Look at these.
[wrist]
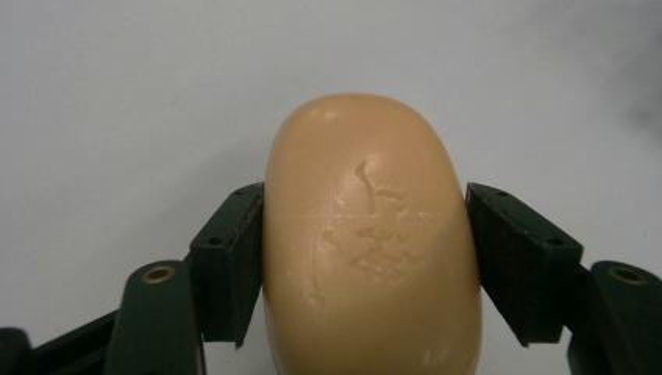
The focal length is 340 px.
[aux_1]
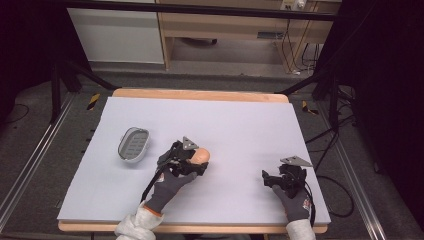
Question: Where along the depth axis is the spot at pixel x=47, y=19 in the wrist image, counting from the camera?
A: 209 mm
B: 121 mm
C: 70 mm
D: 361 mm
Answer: A

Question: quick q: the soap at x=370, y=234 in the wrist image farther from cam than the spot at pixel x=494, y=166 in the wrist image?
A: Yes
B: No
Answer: B

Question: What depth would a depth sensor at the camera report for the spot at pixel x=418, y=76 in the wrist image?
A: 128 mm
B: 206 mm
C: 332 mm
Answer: B

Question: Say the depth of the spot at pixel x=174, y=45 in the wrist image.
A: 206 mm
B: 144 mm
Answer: A

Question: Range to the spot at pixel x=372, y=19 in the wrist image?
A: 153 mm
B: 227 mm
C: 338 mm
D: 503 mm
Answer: B

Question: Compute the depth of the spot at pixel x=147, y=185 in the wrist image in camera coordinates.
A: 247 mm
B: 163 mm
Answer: B

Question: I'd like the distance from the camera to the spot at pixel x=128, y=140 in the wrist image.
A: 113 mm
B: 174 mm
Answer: B

